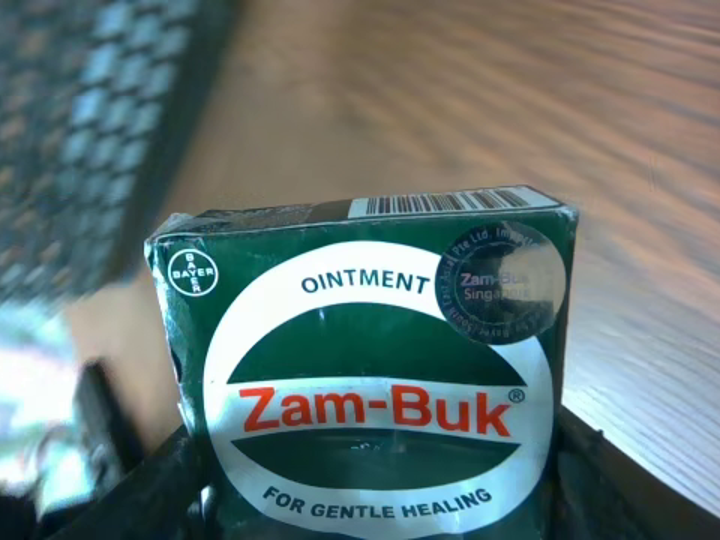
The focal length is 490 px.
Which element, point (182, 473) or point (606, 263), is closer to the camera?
point (182, 473)

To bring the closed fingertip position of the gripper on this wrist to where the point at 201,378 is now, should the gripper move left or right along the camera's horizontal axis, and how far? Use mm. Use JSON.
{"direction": "left", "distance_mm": 24}

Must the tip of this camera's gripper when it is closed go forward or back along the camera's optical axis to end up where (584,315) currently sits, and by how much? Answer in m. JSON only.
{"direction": "forward", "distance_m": 0.115}

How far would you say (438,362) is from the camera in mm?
73

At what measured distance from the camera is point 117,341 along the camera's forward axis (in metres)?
0.560

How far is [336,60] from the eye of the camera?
329mm

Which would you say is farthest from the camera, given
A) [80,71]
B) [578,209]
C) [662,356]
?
[80,71]

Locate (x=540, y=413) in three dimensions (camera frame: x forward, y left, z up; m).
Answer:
(0.074, -0.028, -0.022)

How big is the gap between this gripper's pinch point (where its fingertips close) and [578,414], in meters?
0.151

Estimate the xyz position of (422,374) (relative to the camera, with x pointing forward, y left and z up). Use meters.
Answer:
(0.073, -0.009, -0.016)

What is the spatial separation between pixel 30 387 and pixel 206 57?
2.505 feet

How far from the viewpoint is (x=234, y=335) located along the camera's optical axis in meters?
0.074

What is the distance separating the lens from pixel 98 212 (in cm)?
45.3

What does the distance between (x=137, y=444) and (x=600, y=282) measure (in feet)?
1.611

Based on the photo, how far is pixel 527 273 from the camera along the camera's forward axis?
7.0 cm

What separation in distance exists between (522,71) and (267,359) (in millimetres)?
217

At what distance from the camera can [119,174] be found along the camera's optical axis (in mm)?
440

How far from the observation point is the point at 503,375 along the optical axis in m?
0.073

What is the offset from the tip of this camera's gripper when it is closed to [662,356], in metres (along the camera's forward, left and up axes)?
(0.094, -0.119, 0.001)

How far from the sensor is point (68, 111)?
1.231 ft

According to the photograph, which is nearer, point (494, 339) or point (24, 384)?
point (494, 339)

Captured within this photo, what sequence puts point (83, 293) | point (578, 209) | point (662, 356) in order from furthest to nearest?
point (83, 293) > point (578, 209) > point (662, 356)

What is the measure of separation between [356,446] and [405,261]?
0.099 ft

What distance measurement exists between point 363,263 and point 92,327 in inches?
25.77

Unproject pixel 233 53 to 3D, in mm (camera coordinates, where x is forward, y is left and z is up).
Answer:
(422, 111, 189)

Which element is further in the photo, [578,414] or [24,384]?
[24,384]

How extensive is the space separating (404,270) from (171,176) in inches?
18.21
